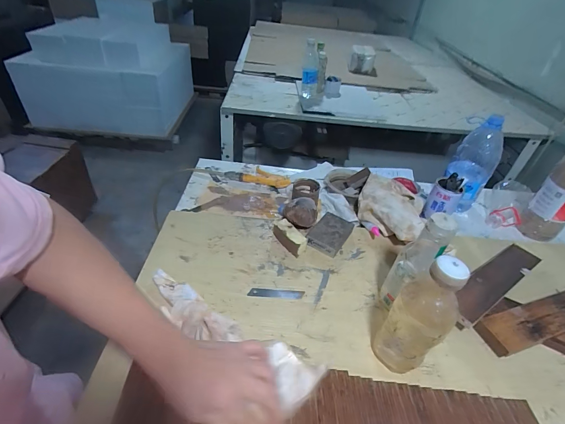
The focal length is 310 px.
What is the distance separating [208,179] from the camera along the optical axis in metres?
0.83

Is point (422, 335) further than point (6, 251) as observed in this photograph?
Yes

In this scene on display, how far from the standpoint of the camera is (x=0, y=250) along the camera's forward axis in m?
0.26

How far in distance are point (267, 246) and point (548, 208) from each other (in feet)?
2.17

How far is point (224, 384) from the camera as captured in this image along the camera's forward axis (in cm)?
32.0

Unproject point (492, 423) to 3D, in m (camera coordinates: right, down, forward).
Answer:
(0.254, 0.255, 0.375)

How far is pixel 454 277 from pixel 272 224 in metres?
0.41

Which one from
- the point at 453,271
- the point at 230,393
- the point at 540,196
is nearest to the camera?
the point at 230,393

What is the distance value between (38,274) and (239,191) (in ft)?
1.74

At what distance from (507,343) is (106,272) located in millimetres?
591

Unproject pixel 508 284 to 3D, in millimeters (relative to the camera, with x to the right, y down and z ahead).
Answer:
(433, 139, 593)

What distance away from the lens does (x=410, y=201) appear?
2.467 feet

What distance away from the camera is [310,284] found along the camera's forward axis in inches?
22.90

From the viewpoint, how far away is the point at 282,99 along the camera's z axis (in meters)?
1.27

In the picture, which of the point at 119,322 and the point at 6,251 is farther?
the point at 119,322

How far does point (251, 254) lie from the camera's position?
624 millimetres

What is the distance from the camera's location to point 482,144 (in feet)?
2.43

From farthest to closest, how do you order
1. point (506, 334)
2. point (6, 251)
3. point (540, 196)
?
point (540, 196), point (506, 334), point (6, 251)

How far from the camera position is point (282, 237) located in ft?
2.11

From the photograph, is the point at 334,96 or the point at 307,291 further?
the point at 334,96

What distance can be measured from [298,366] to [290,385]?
3.0 cm

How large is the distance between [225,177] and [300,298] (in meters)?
0.42

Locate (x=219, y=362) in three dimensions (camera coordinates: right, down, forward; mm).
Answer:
(-69, 166, 342)
